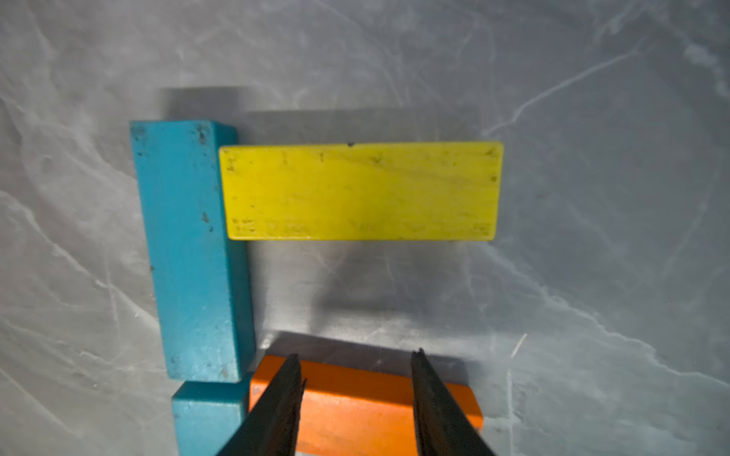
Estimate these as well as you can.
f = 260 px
Relative to the jaws and in their own frame, the orange bar at x=356, y=398 is 0.001m to the left, 0.013m down and 0.002m back.
